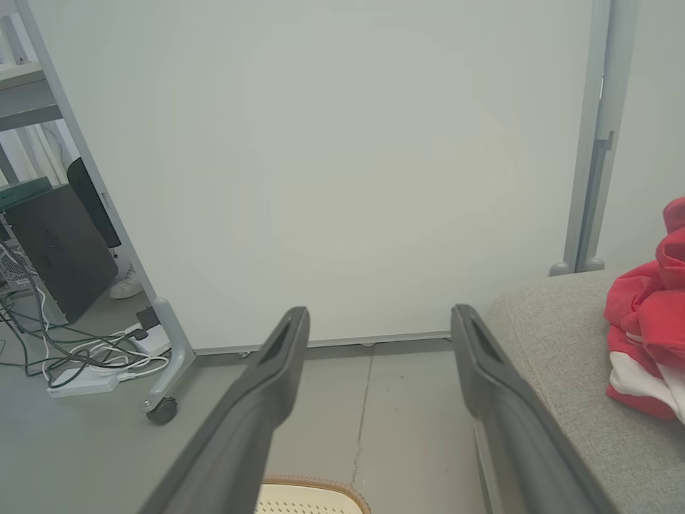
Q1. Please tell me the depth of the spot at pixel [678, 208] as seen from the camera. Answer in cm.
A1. approximately 24.9 cm

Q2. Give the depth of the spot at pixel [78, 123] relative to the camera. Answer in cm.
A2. approximately 74.9 cm

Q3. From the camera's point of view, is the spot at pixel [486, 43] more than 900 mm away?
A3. no

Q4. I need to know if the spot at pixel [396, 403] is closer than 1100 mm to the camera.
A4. yes

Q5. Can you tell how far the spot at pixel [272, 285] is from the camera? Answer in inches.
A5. approximately 33.5 in

